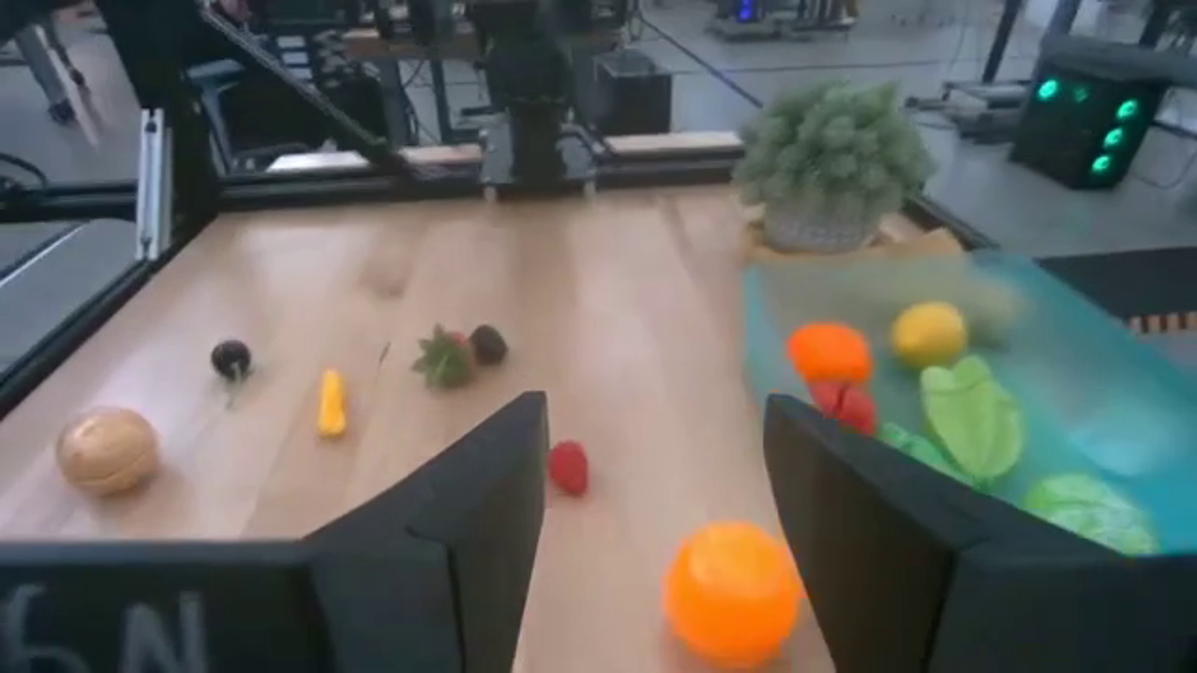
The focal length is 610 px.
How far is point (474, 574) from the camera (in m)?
0.070
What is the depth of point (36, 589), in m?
0.033
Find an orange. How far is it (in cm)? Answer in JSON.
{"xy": [732, 589], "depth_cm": 22.8}
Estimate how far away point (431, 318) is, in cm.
46.8
